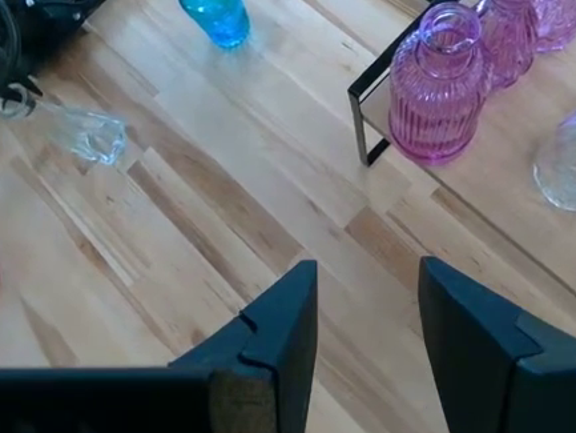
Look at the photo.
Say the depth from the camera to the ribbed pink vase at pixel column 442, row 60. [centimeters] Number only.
22.5
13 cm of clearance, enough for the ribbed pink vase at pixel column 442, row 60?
Yes
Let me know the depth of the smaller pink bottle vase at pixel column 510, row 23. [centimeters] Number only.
25.8
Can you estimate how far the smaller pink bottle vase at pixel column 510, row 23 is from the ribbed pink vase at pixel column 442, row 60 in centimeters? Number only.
6.9
